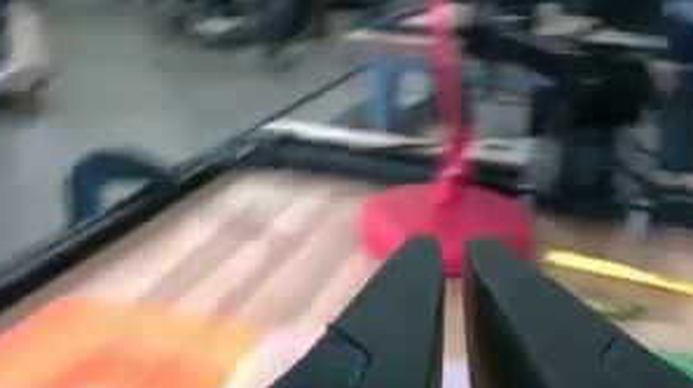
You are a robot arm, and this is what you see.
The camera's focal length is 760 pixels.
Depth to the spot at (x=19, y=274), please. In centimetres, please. 54.6 cm
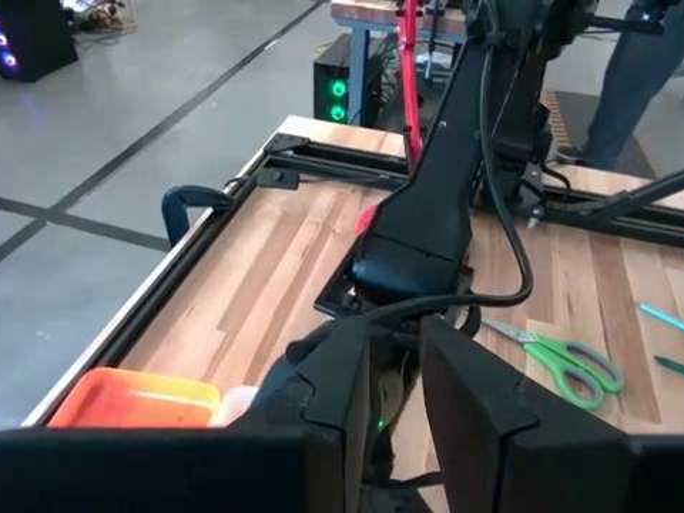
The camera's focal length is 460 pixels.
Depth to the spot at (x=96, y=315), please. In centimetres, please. 157.0 cm
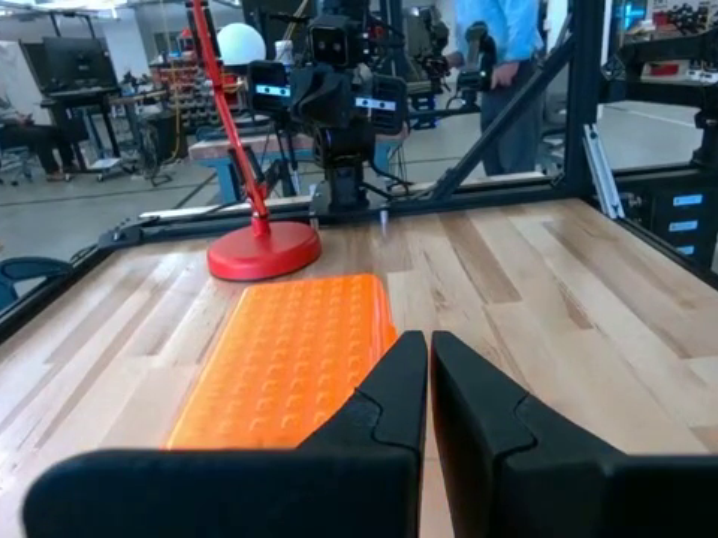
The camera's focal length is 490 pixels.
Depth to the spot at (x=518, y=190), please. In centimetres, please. 77.7 cm
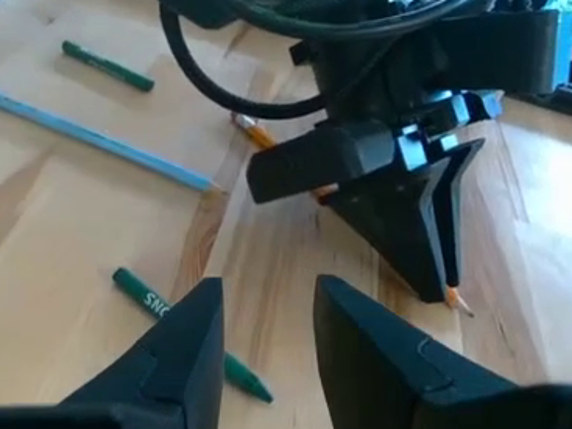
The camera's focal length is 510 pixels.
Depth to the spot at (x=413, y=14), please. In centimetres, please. 21.1 cm
